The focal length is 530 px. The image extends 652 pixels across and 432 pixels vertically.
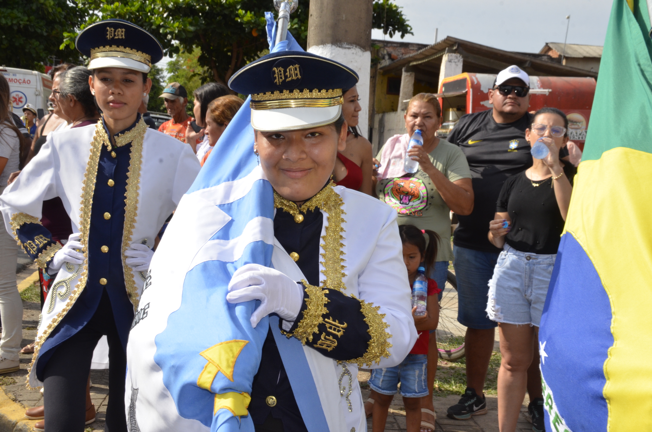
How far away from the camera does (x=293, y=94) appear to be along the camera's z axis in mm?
1717

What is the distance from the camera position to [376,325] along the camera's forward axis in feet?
5.35

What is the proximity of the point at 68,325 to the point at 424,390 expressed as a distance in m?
2.03

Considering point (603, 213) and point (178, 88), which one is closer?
point (603, 213)

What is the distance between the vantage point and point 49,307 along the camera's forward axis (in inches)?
102

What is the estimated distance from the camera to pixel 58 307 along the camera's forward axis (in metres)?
2.56

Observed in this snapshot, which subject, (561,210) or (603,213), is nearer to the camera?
(603,213)

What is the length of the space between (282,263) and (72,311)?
137 centimetres

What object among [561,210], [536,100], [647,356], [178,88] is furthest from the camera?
[536,100]

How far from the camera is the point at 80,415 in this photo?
2.36 meters

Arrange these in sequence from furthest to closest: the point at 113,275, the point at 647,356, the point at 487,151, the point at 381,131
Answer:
the point at 381,131
the point at 487,151
the point at 113,275
the point at 647,356

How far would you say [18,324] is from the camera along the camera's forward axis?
4.39 metres

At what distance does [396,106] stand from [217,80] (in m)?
9.79

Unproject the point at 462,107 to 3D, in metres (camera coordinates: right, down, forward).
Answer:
(4.57, -3.62, 17.75)

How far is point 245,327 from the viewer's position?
4.80ft

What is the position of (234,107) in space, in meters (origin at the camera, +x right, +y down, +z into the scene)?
(-0.73, -0.86, 4.22)

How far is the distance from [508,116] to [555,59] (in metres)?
23.7

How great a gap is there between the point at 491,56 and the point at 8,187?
1561 cm

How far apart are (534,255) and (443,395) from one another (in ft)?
5.33

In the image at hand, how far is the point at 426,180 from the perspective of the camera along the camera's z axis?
3.73 meters

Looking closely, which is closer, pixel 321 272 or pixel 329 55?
pixel 321 272

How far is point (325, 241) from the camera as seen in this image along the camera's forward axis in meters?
1.83

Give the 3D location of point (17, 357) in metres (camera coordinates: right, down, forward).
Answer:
(-2.53, 1.16, 4.36)
